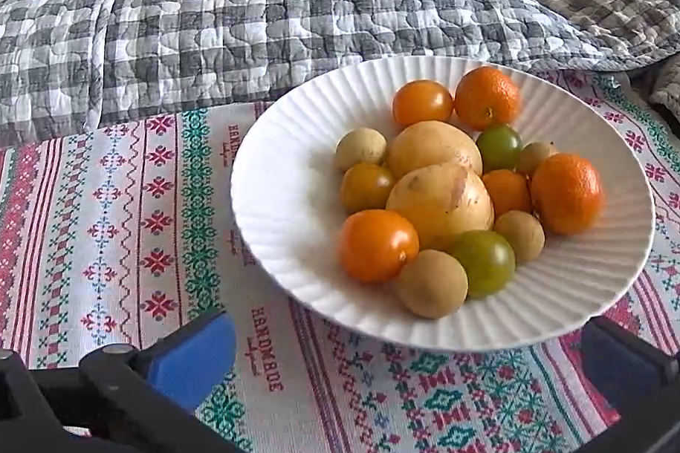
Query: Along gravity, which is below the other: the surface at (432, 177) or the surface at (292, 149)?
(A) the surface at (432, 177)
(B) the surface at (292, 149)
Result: (B) the surface at (292, 149)
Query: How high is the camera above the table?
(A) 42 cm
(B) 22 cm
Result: (B) 22 cm
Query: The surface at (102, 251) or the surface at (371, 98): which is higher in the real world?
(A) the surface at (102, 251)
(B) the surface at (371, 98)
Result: (B) the surface at (371, 98)
